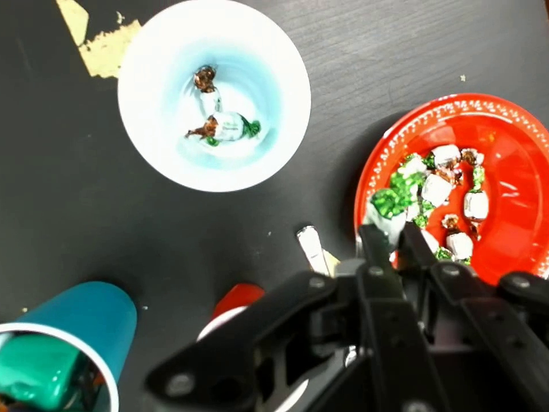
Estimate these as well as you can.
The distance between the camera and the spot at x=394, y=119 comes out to 0.345 m.
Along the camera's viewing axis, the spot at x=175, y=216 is 0.346 m out.
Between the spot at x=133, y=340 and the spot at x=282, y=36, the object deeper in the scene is the spot at x=133, y=340.
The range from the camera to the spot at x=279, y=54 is 0.235 m.
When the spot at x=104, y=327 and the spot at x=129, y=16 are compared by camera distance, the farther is the spot at x=129, y=16.
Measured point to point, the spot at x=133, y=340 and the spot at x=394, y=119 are 0.285 m apart.
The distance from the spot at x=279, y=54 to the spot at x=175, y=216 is 0.166 m.
